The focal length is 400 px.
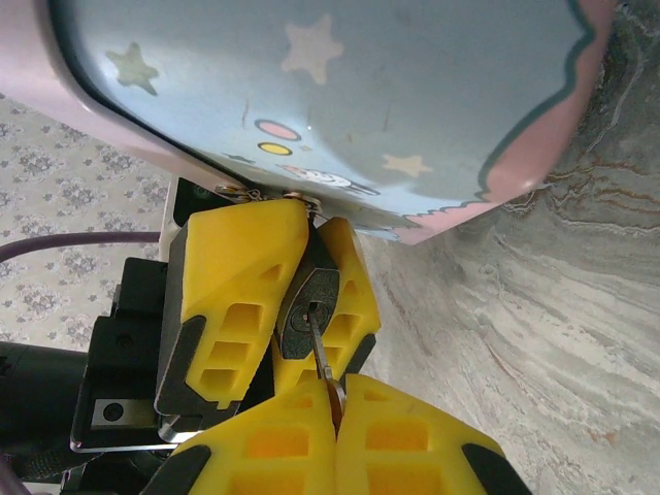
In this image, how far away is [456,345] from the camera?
23.7 centimetres

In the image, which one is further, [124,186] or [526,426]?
[124,186]

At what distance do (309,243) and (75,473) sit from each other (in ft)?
0.66

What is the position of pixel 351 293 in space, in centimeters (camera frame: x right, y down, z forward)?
(0.6, 1.3, 11.4)

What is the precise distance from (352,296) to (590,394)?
94mm

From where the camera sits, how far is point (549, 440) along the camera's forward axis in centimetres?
15.9

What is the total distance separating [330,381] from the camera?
0.290 feet

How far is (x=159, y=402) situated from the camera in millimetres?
113

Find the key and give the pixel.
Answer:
(322, 361)

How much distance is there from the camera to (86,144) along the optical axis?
2.255ft

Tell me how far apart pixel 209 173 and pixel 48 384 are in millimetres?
149

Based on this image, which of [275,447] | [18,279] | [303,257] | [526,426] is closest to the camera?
[275,447]

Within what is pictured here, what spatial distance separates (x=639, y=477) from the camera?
0.397 ft

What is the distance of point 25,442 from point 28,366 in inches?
1.28

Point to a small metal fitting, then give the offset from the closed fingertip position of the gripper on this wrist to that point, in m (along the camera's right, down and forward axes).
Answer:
(300, 197), offset (-0.010, -0.049, 0.018)

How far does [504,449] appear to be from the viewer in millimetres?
192

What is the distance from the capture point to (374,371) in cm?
43.0

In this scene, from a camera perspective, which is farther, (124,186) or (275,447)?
(124,186)

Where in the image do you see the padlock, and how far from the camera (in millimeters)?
(310,299), 105 millimeters

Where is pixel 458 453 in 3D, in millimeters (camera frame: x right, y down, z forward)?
(19, 31, 60)
